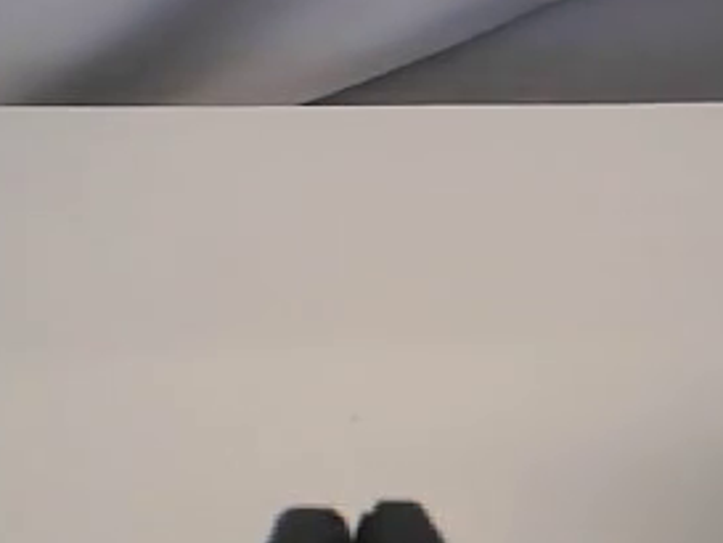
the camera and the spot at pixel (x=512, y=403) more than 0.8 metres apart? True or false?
false

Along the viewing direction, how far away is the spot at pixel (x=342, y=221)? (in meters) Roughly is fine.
about 0.57 metres

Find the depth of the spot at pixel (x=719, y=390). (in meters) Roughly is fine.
about 0.46 metres

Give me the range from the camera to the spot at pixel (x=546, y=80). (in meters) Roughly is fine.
about 0.95 metres

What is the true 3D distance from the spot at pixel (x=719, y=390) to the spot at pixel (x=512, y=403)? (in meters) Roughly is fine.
about 0.07 metres

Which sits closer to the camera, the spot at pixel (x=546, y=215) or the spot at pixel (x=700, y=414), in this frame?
the spot at pixel (x=700, y=414)

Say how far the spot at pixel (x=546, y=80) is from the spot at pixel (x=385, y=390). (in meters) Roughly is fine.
about 0.54 metres

